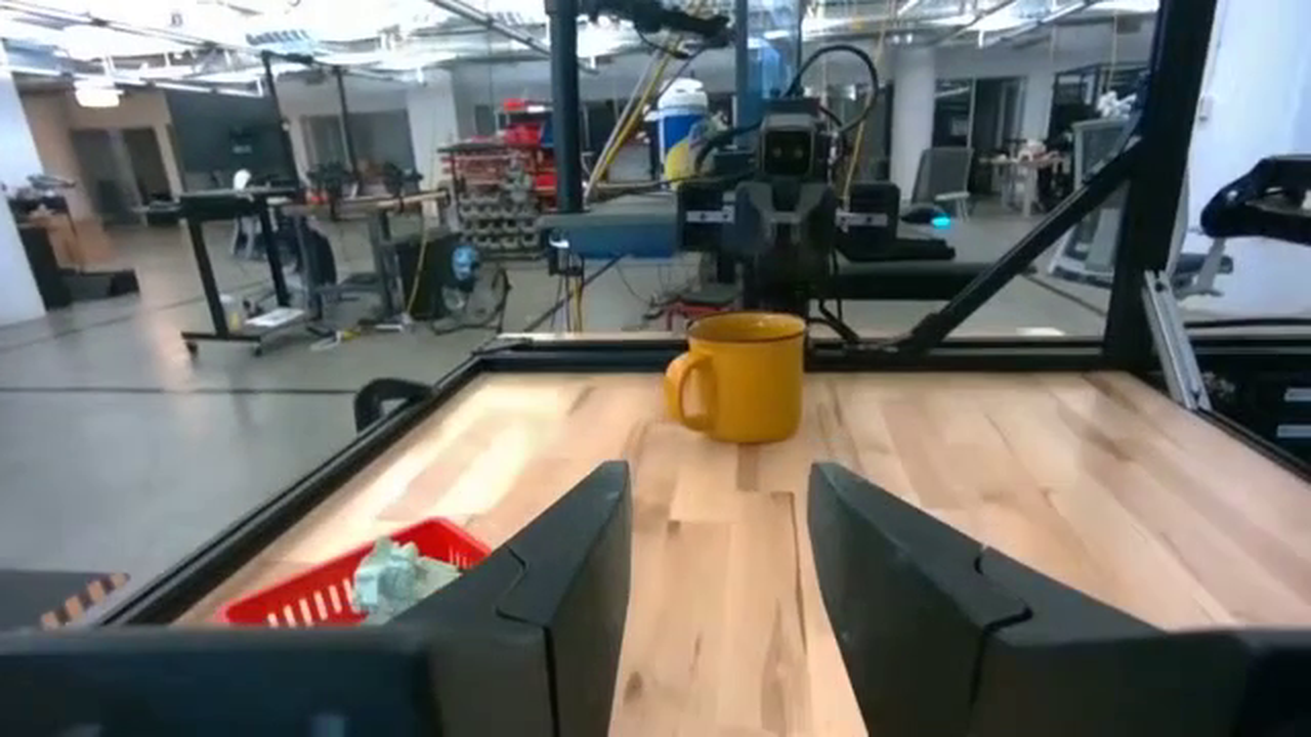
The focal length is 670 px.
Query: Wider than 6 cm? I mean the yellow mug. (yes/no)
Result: yes
